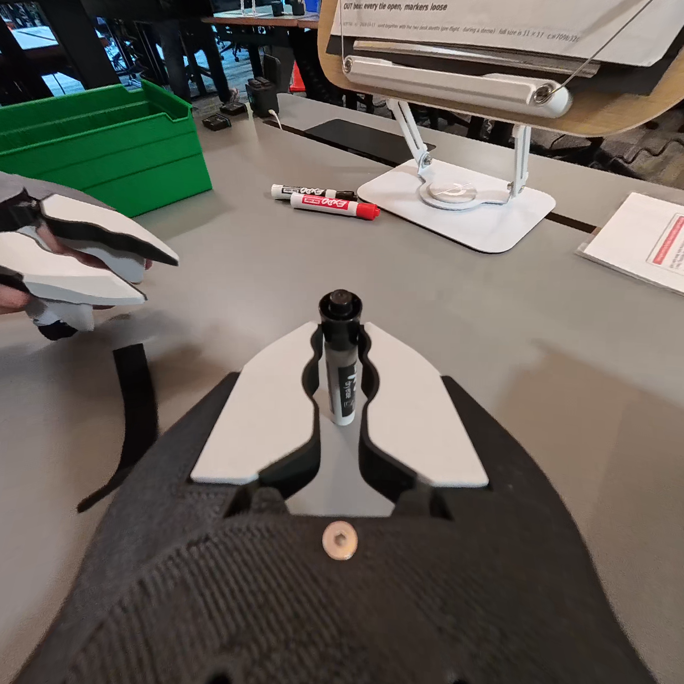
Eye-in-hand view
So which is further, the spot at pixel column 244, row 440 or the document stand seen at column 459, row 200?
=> the document stand seen at column 459, row 200
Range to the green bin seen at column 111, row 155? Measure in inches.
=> around 13.5 in
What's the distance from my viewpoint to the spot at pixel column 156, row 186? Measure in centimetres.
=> around 39.3 cm
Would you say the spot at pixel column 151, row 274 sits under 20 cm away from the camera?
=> nope
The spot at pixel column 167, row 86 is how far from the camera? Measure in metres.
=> around 3.408 m
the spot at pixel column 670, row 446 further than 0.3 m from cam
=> nope
